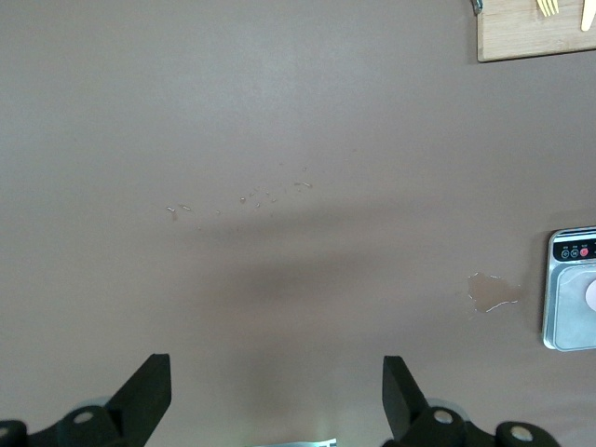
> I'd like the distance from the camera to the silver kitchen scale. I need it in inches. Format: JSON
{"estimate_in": 21.9}
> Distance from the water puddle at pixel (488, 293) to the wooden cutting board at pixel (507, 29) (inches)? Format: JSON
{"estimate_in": 15.2}
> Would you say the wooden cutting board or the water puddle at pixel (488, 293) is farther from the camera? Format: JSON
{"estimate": "water puddle"}
